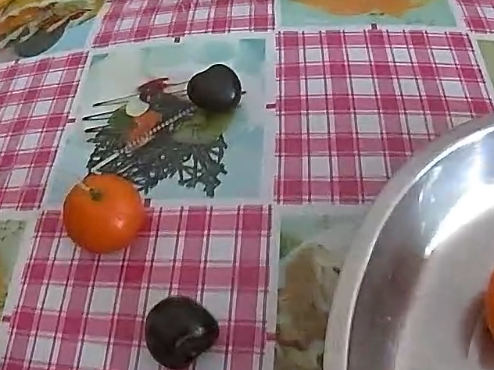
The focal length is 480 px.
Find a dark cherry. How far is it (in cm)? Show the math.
Location: (183, 329)
Endpoints: (151, 353), (203, 307)
Apparent size = √((203 − 151)² + (353 − 307)²) = 69 px
Real size ≈ 2.7 cm
Distance from the camera = focal length × real size ÷ apparent size = 480 × 2.7 ÷ 69 = 18.8 cm
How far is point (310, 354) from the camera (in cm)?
18.6
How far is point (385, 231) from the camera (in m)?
0.170
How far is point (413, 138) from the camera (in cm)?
22.1
